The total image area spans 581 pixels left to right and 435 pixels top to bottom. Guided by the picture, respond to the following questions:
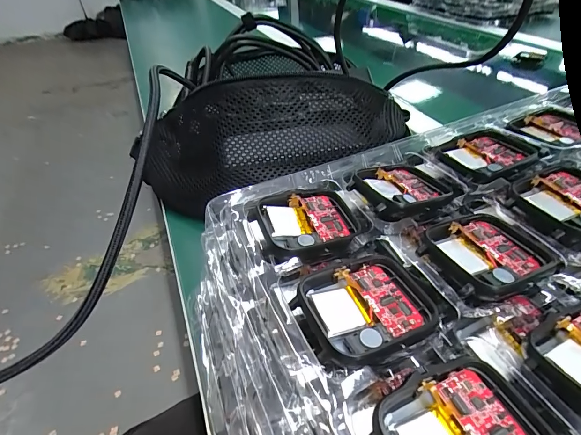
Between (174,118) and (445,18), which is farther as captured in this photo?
(445,18)

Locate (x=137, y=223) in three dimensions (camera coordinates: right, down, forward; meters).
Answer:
(-0.596, 0.023, 1.306)

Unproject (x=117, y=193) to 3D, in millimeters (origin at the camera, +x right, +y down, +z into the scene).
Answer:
(-709, -99, 1382)

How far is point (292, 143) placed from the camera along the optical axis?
0.275 m

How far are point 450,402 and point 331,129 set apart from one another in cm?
22.3

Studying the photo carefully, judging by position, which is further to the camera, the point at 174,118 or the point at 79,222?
the point at 79,222

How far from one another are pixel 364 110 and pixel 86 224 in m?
1.460

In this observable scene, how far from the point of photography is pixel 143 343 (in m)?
0.964

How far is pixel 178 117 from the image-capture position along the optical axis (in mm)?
321

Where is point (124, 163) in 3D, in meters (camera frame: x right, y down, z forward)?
(-0.744, -0.242, 1.506)

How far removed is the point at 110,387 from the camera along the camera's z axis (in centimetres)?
88.5

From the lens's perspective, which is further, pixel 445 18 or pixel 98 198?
pixel 98 198

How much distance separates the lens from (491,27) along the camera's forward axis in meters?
0.787

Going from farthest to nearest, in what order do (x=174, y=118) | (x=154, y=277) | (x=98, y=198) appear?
(x=98, y=198), (x=154, y=277), (x=174, y=118)

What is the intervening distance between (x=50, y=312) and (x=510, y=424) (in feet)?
4.044

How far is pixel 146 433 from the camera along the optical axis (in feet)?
1.282

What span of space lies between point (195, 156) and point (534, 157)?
9.63 inches

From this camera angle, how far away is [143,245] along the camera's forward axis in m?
1.210

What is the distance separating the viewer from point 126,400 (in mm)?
876

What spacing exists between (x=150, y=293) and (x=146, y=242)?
235mm

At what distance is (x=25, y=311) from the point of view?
1029mm

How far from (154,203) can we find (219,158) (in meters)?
1.135

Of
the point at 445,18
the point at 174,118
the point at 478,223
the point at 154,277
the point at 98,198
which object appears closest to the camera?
the point at 478,223
